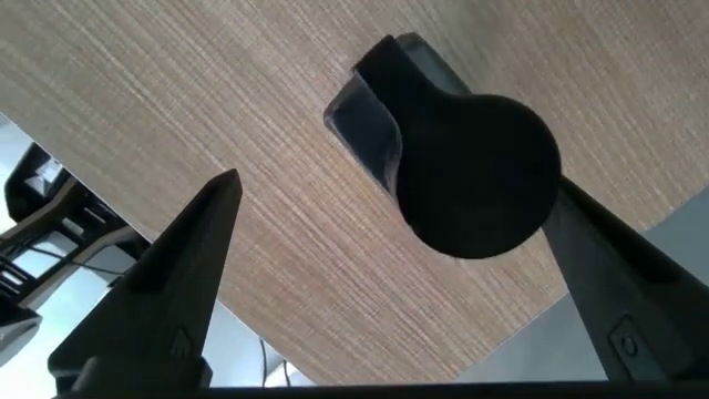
Find out if the spot at (x=399, y=226) is farther than 100 mm from the camera

Yes

How far back from the lens is the spot at (x=129, y=103) (mm)? Digits only.

181

Camera-wise, the spot at (x=634, y=351) or the spot at (x=113, y=67), which is closer?

spot at (x=634, y=351)

In terms of distance to the camera, which is greater: the spot at (x=49, y=122) or the spot at (x=201, y=205)?

spot at (x=49, y=122)

What depth does the camera see the spot at (x=551, y=50) at (mm)? Digits only.

175

The spot at (x=634, y=351) is how far from the spot at (x=399, y=226) (mm)? Digits only.

129

